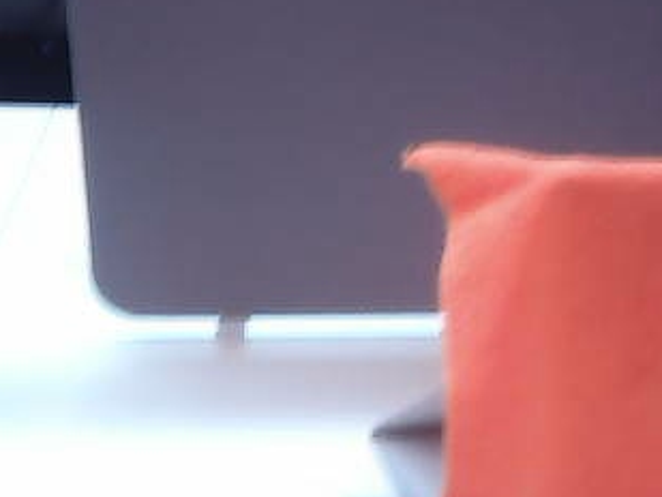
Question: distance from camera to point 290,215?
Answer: Roughly 0.692 m from the viewpoint.

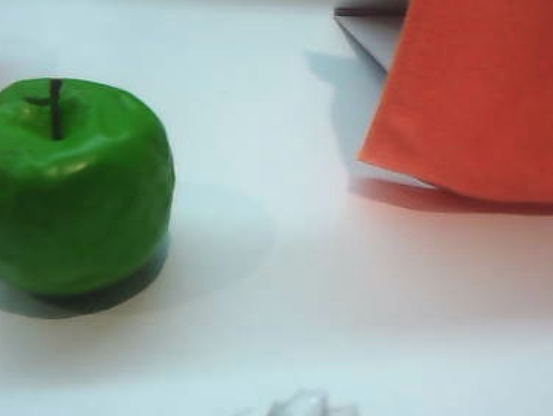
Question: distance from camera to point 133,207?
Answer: Roughly 0.238 m from the viewpoint.

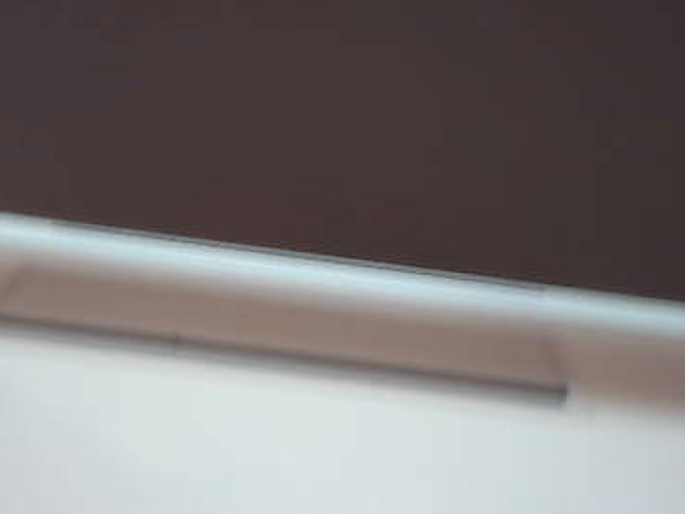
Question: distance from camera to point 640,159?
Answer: Roughly 0.593 m from the viewpoint.

